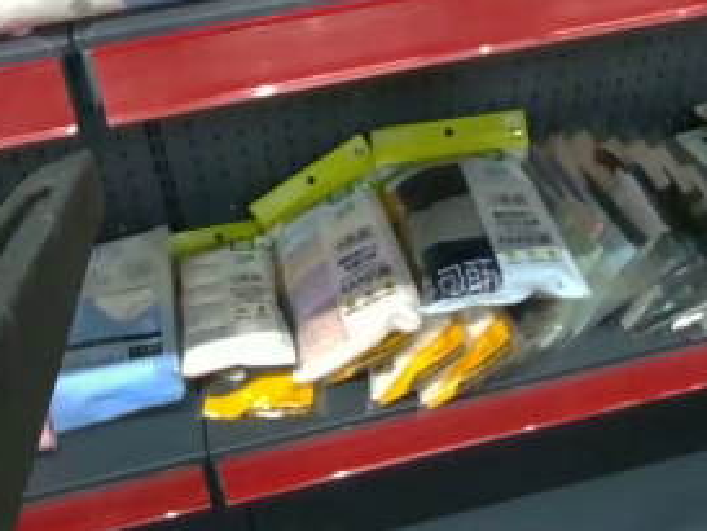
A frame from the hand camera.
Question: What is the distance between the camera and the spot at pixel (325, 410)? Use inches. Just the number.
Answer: 30.6

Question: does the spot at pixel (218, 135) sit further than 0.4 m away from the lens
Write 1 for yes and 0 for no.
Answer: 1

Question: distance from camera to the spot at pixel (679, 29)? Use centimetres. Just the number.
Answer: 90.0

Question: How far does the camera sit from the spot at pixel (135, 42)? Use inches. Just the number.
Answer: 17.1

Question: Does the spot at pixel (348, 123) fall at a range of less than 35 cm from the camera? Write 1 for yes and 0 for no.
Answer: 0

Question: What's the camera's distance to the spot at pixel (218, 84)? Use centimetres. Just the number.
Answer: 44.9

